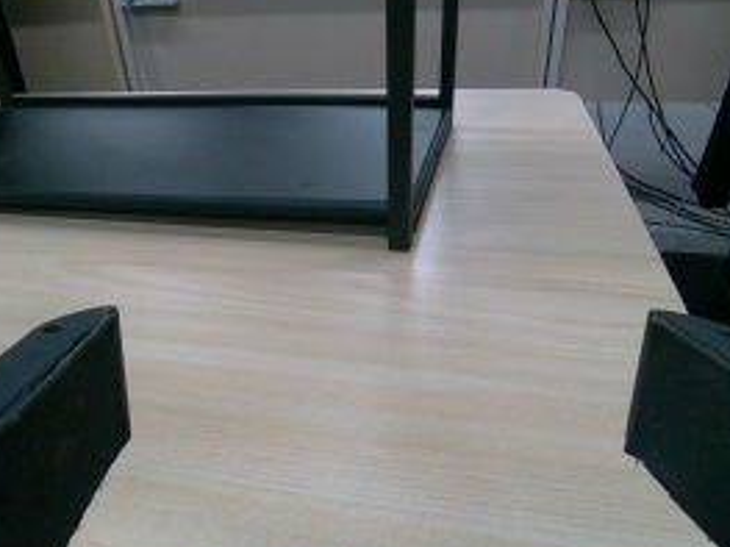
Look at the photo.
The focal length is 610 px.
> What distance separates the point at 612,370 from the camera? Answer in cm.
approx. 20.5 centimeters
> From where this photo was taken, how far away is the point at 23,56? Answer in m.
approx. 1.782 meters
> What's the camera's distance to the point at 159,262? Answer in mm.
approx. 281 millimeters
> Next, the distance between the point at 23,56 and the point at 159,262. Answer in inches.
approx. 74.5 inches
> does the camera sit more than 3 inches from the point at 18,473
no
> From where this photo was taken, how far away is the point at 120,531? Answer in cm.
approx. 15.1 centimeters
